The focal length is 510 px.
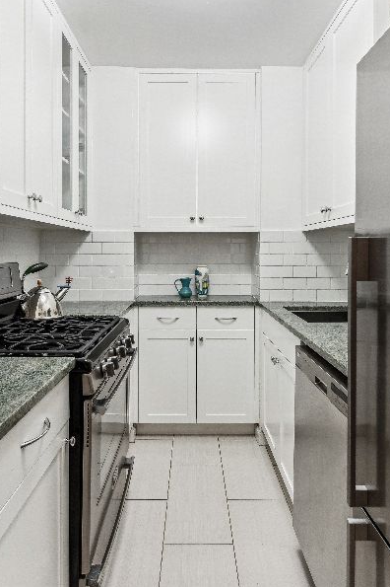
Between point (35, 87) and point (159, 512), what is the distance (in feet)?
6.70

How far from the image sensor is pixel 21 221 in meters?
2.64

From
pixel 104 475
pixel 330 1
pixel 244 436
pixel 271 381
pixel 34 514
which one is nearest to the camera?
pixel 34 514

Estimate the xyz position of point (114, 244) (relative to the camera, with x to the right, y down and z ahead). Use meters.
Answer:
(-0.58, -0.36, 3.69)

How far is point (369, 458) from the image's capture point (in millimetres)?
1116

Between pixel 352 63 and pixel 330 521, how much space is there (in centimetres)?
194

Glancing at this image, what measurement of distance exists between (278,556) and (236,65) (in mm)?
2969

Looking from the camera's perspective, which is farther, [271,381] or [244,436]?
[244,436]

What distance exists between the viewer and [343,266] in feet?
12.1

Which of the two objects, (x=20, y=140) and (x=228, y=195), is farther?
(x=228, y=195)

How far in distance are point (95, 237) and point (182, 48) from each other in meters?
1.42

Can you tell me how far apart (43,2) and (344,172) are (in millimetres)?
1631

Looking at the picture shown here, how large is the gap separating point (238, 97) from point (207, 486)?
2554mm

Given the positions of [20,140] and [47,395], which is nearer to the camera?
[47,395]

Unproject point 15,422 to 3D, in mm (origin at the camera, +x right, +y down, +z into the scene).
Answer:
(-385, 275, 1116)

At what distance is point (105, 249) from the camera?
3698 millimetres

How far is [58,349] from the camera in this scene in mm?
1745

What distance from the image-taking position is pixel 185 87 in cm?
354

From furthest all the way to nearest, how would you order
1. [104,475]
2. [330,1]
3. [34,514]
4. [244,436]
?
[244,436] > [330,1] > [104,475] > [34,514]

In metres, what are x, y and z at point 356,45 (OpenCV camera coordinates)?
(0.74, -1.14, 2.27)

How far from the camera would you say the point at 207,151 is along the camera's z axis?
358cm

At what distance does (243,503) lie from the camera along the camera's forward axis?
2.60 m

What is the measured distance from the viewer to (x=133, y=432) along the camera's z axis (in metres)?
3.47
